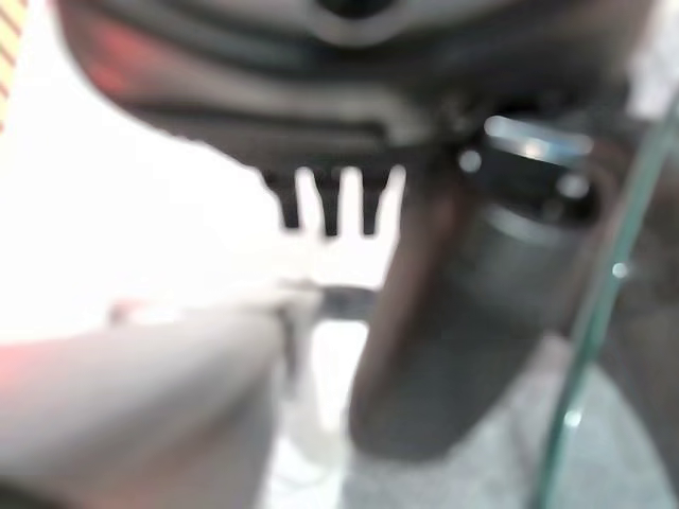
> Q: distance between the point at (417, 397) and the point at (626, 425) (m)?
0.136 m.
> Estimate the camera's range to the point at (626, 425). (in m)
0.142 m.
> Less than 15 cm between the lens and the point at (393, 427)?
Yes.
